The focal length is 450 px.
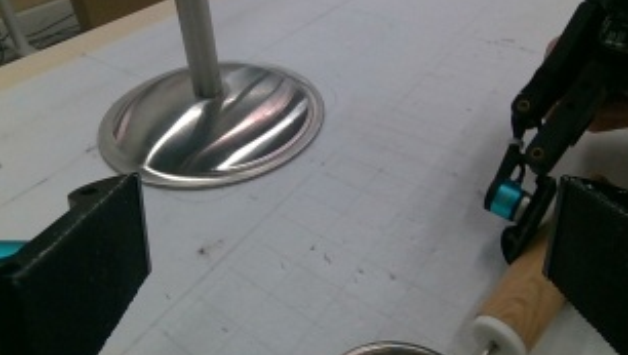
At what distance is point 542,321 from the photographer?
163 millimetres

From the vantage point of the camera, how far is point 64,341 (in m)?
0.07

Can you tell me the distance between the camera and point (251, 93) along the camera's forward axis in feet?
1.01

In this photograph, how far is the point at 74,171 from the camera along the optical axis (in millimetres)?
259

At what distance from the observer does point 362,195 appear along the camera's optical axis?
23.9 centimetres

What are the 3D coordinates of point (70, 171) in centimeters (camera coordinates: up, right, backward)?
(0.4, -14.4, -25.9)

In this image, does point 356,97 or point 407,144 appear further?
point 356,97

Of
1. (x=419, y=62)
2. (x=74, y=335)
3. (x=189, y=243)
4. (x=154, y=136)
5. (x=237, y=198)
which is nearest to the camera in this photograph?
(x=74, y=335)

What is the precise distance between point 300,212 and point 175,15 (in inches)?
12.17

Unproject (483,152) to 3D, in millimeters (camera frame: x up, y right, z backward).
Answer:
(15, 100, -266)

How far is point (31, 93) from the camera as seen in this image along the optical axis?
1.079 feet

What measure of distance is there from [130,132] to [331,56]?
0.560ft

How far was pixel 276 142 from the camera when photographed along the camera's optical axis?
269mm

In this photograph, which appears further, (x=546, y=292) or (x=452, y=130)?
(x=452, y=130)

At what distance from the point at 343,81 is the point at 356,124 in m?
0.06

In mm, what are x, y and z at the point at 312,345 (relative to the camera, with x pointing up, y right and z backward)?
(-66, 0, -176)

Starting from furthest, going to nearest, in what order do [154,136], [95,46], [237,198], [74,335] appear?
[95,46]
[154,136]
[237,198]
[74,335]

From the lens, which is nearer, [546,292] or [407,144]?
[546,292]

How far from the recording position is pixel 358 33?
396mm

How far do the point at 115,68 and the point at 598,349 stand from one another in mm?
362

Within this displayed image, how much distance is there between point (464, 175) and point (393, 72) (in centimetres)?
12.2

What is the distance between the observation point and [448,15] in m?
0.42

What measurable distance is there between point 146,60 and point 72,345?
33.9cm
